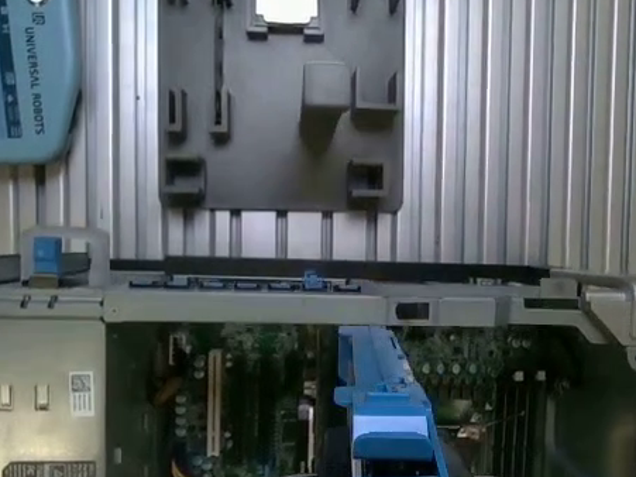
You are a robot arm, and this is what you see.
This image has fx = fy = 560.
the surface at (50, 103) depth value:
43.8 cm.
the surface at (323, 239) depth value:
48.5 cm.
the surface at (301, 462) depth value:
46.2 cm.
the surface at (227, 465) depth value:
46.0 cm.
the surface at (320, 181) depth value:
48.0 cm.
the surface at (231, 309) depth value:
31.1 cm.
